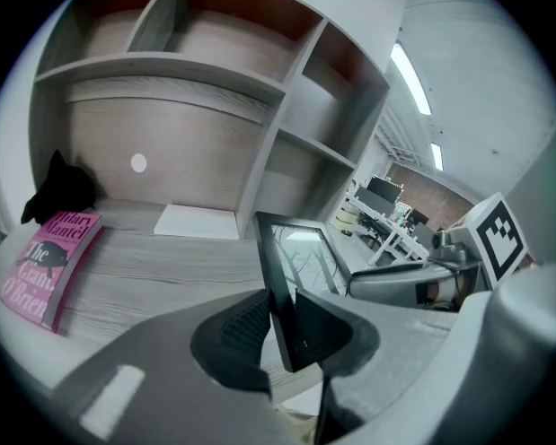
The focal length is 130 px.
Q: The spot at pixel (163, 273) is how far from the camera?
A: 18.2 centimeters.
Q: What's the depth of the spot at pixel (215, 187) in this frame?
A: 36.0 centimeters from the camera.
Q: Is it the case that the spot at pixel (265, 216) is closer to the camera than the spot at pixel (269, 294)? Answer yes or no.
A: no
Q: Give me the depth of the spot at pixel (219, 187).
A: Roughly 36.7 centimeters.
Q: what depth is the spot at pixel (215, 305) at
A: Close to 7.1 centimeters.
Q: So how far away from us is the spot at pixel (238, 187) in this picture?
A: The camera is 38.7 centimeters from the spot at pixel (238, 187).
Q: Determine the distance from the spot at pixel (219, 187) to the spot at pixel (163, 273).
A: My estimate is 26.4 centimeters.
